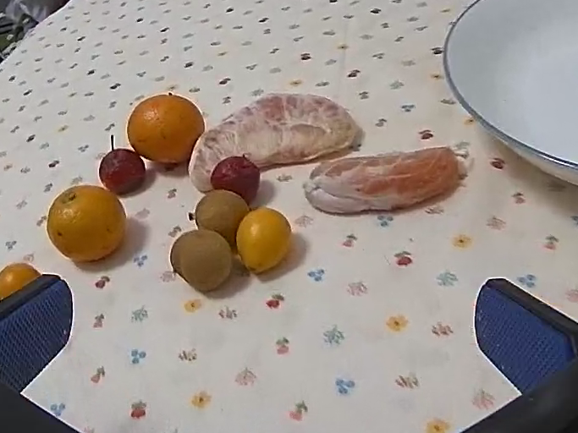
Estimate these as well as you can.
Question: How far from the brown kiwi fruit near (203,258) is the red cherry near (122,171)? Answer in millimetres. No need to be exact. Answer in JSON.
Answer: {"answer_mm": 96}

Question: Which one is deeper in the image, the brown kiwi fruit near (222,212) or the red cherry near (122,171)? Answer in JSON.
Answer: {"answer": "red cherry"}

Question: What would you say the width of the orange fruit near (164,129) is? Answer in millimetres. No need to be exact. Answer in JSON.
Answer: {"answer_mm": 39}

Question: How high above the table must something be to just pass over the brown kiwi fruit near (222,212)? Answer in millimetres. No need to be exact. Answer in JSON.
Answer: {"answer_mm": 22}

